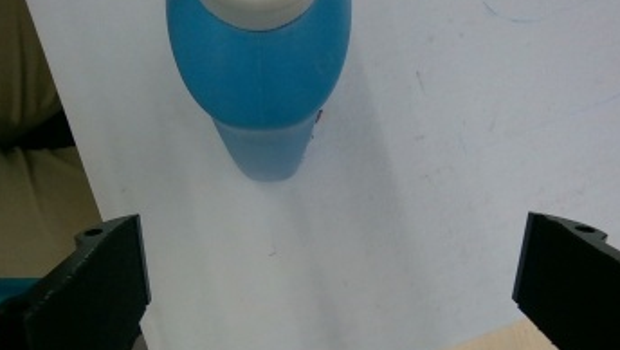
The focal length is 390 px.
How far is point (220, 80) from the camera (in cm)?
10.9
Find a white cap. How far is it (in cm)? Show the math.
Location: (258, 9)
Edges: (208, 9), (305, 9)
Apparent size = 305 - 208 = 97 px
True size ~ 2.4 cm
Depth = focal length * true size / apparent size = 390 * 2.4 / 97 = 9.6 cm
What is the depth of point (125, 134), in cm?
26.8
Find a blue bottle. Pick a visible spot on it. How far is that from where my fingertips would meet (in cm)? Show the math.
Where the fingertips would meet: pixel (318, 226), depth ~ 11.2 cm
Blue bottle: pixel (260, 38), depth ~ 10.1 cm
Forward = object depth - fingertip depth = 10.1 - 11.2 = -1.1 cm
Right of the fingertips ~ -1.6 cm
Down from the fingertips ~ -4.9 cm
Total distance = sqrt(forward**2 + right**2 + down**2) = sqrt((-1.1)**2 + (-1.6)**2 + (-4.9)**2) = 5.3 cm
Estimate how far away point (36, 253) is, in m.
0.361
